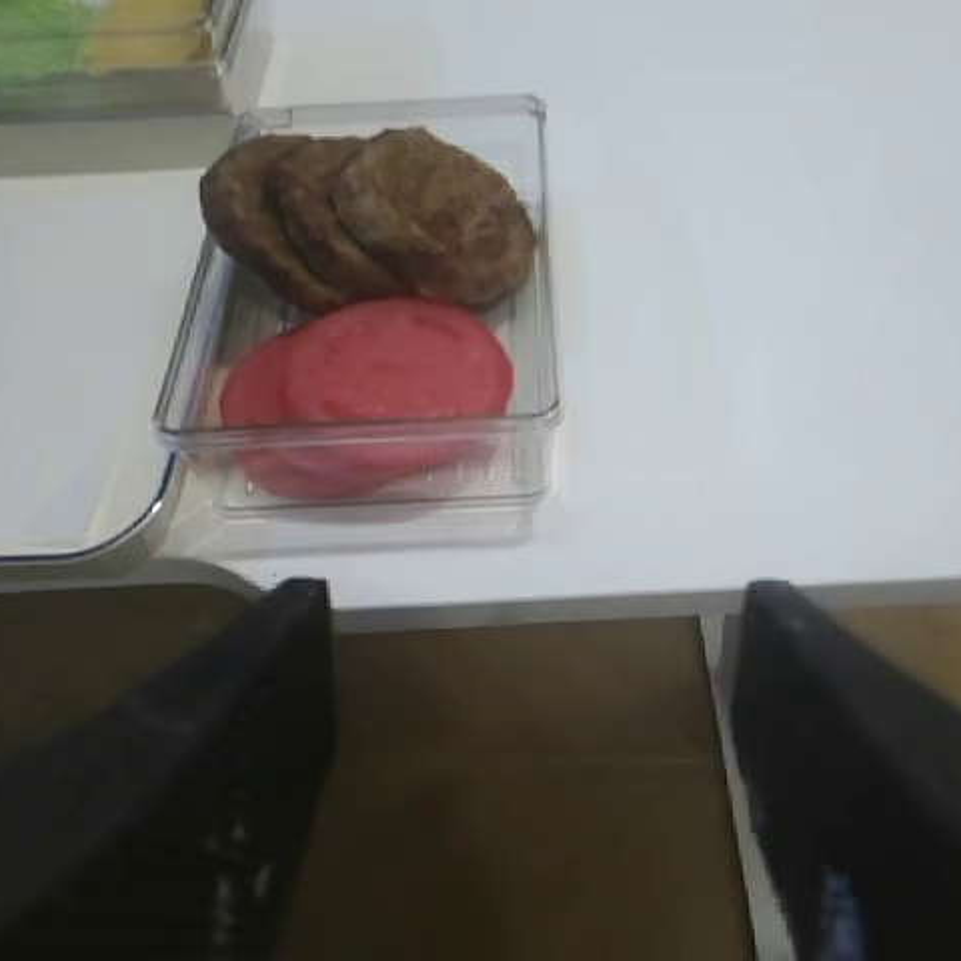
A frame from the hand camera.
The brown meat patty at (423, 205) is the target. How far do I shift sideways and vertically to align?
left by 4.4 cm; up by 1.5 cm
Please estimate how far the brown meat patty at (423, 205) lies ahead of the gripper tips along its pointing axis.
29.8 cm
